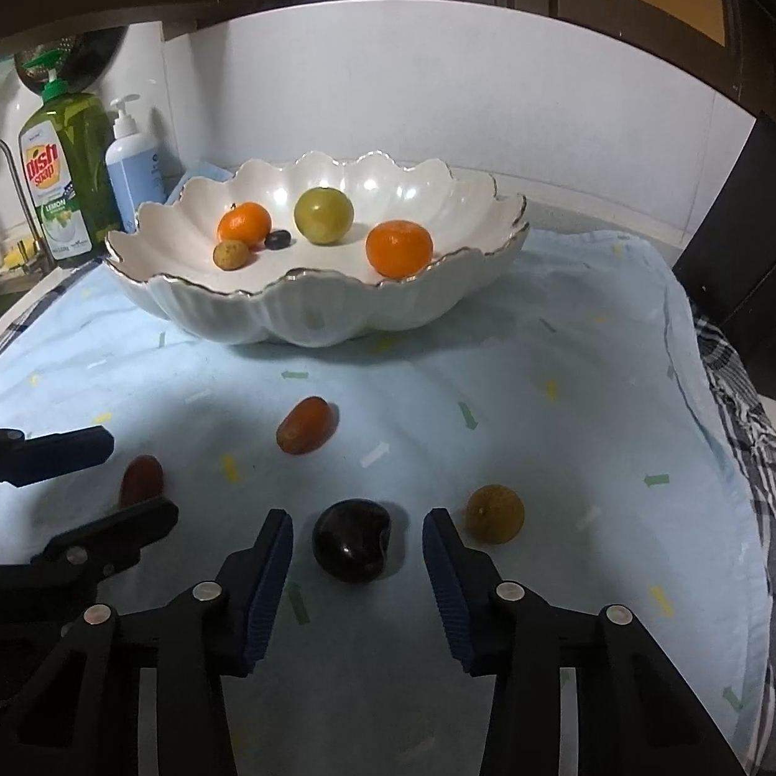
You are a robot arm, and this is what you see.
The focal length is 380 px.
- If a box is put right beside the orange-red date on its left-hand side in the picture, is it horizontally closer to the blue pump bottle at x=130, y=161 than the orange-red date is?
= yes
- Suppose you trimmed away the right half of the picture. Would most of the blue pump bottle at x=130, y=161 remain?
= yes
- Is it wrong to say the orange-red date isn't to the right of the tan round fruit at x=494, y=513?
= no
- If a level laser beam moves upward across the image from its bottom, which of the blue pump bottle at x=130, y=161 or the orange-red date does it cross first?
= the orange-red date
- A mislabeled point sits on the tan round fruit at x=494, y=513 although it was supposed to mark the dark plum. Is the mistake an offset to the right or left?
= right
